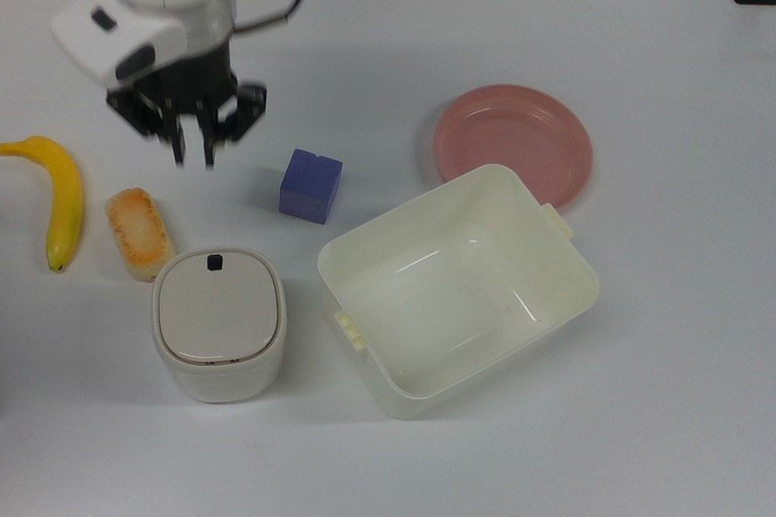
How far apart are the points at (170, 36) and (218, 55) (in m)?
0.062
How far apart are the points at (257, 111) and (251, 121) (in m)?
0.015
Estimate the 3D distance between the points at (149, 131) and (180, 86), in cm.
10.1
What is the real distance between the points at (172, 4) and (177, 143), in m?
0.199
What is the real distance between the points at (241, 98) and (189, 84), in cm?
7.0
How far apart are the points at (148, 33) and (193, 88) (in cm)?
8.2
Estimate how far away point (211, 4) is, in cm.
51.4
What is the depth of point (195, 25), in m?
0.519
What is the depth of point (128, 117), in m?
0.653
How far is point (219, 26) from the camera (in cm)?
53.8
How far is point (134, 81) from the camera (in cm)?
62.9
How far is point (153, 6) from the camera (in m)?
0.501
